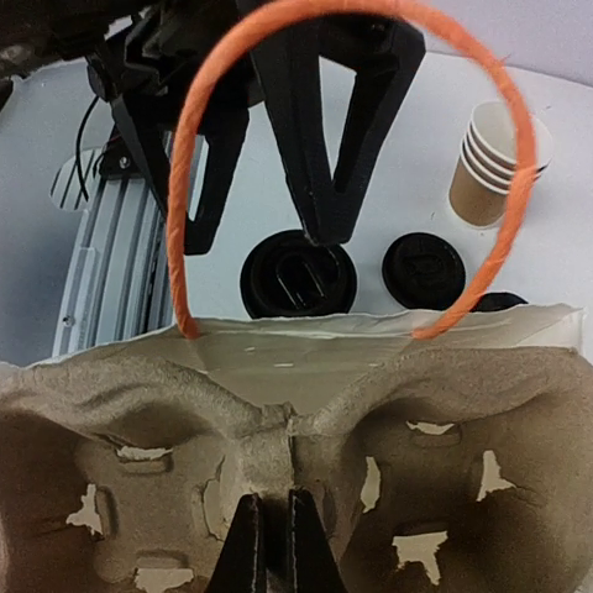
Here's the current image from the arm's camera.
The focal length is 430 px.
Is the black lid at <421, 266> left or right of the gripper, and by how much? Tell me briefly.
14.7 centimetres to the right, approximately.

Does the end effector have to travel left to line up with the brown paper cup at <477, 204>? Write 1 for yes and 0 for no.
0

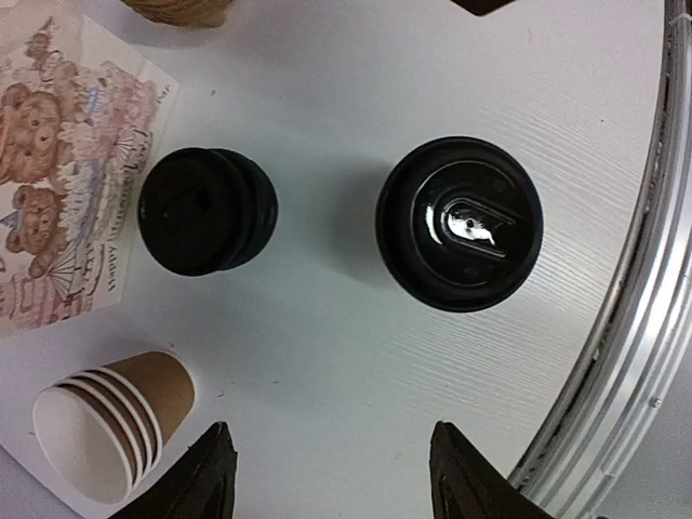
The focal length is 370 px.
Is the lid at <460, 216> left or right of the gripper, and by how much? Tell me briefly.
5.8 centimetres to the right, approximately.

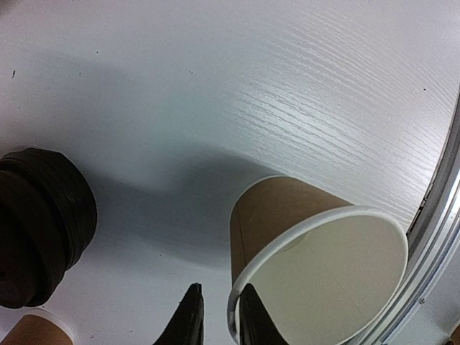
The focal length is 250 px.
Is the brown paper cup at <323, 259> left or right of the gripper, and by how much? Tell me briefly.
6.3 centimetres to the right, approximately.

